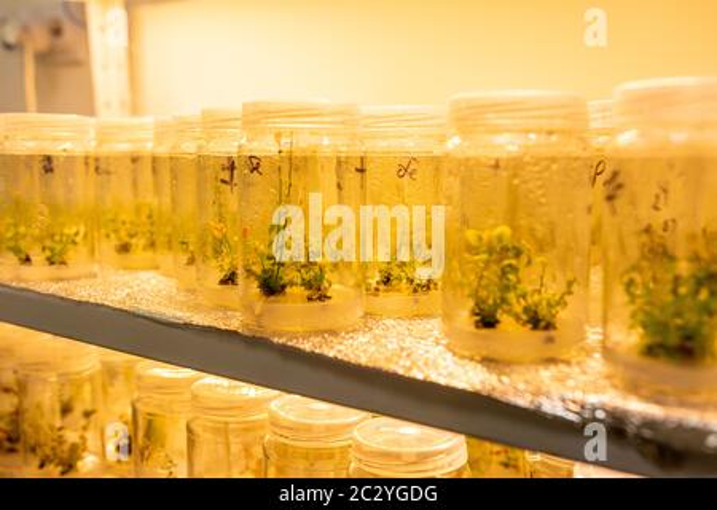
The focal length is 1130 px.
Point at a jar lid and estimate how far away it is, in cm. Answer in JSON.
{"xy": [518, 110], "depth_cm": 55.7}
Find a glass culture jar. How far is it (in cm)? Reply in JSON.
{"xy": [517, 225], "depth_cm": 57.3}
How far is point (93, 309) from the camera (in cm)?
68.8
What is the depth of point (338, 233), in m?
0.65
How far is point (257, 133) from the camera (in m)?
0.64
